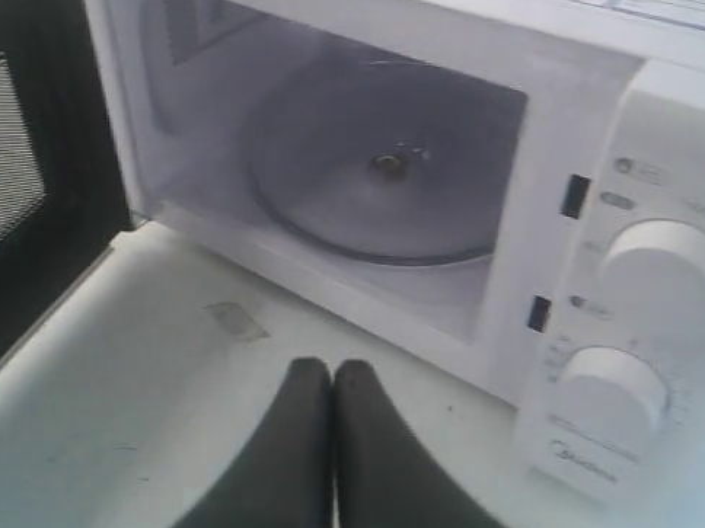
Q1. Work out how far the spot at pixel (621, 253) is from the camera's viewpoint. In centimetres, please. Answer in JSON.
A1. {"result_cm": 28.6}

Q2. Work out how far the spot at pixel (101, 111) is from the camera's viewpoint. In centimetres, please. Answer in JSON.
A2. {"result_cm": 46.1}

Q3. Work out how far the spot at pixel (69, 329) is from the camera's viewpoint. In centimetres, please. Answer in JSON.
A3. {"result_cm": 51.0}

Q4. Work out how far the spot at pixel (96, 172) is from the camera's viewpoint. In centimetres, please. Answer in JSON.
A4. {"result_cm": 48.2}

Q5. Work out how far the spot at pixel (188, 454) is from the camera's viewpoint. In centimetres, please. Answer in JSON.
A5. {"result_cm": 44.0}

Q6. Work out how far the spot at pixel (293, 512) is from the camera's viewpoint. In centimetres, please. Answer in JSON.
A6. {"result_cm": 7.5}

